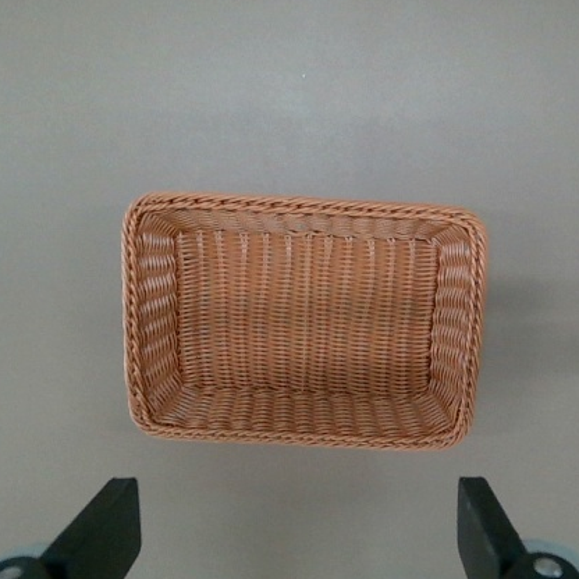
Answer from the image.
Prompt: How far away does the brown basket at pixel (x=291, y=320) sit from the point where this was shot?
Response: 57.4 cm

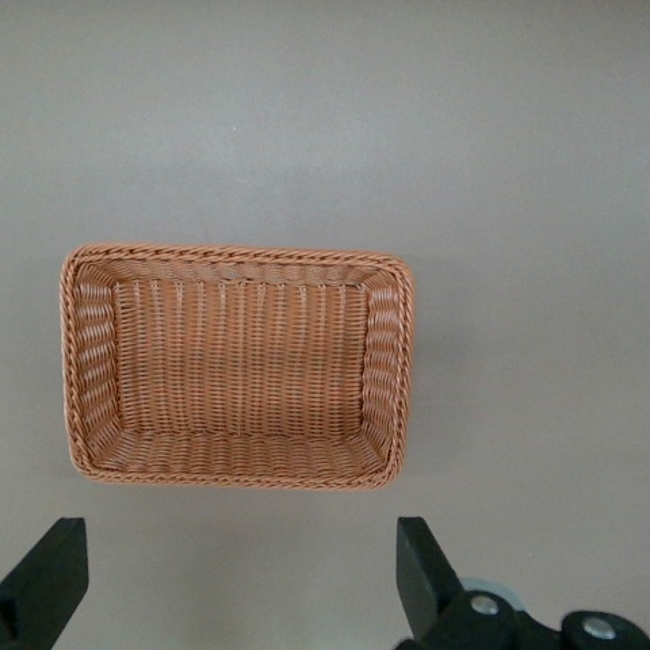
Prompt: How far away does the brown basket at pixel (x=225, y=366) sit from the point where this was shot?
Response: 57.5 cm

